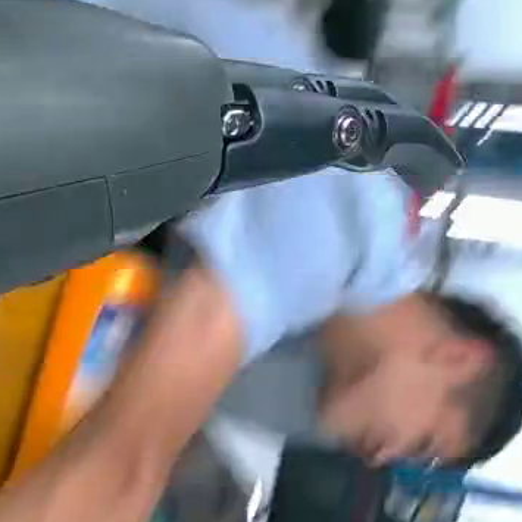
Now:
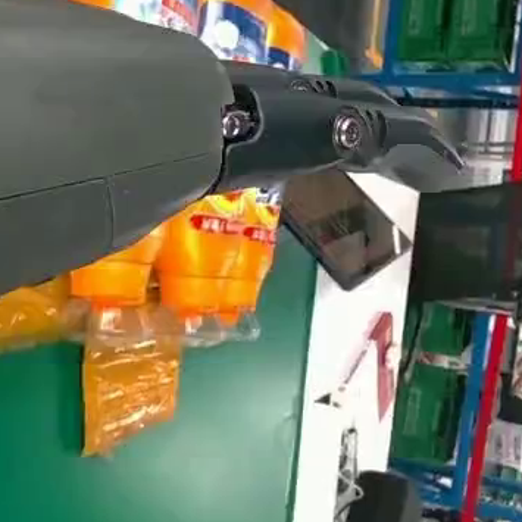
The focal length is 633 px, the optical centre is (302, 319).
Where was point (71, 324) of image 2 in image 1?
out of view
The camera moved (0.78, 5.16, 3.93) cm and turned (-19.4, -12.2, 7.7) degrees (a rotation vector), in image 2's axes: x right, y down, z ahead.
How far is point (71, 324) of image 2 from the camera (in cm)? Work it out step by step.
Same point in image 1: out of view, so can't triangulate
Estimated depth ≈ 44.3 cm
